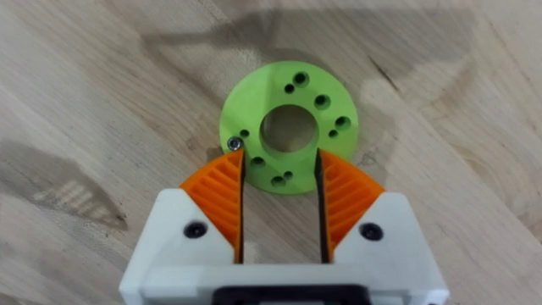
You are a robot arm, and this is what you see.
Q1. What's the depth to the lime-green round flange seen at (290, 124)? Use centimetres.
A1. 21.4

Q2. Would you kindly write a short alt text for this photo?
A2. A gripper with orange fingers reaches toward a lime-green ring-shaped part on a wooden surface.

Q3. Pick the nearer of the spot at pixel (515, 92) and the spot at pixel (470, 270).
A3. spot at pixel (515, 92)

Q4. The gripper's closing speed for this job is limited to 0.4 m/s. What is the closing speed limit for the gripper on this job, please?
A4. The gripper's closing speed is limited to 0.4 m/s.

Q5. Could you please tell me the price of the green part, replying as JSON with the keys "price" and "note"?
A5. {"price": null, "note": "The price can't be told from the photo."}

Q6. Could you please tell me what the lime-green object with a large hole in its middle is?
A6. It appears to be a round, flat flange-like disc with several smaller holes around its central opening.

